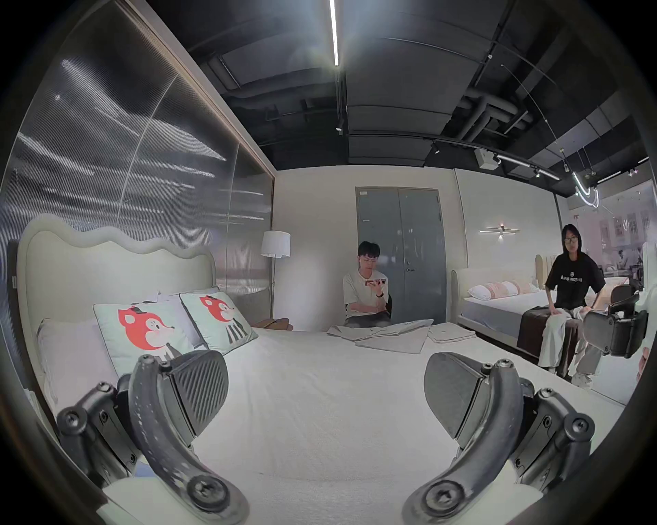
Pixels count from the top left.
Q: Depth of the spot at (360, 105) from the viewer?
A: 5.6 ft
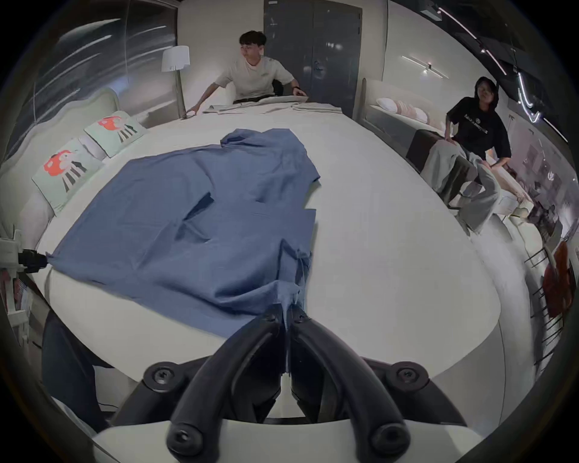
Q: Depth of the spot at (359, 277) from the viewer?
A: 0.6 ft
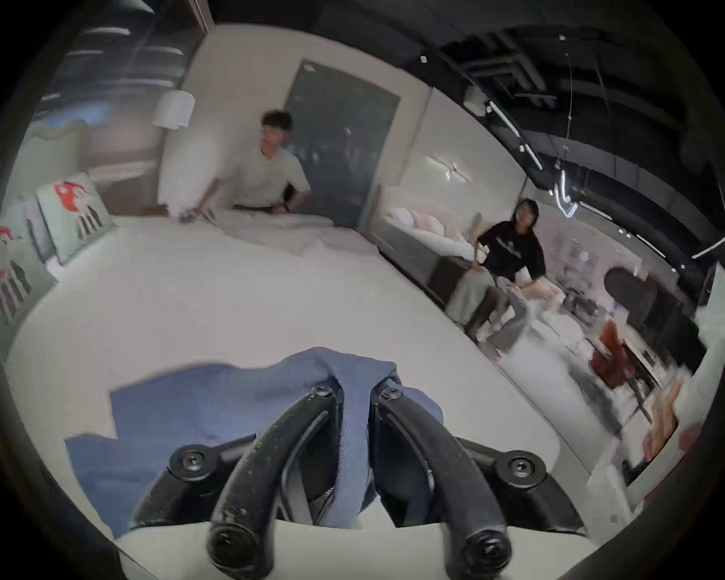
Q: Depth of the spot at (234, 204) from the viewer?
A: 4.1 ft
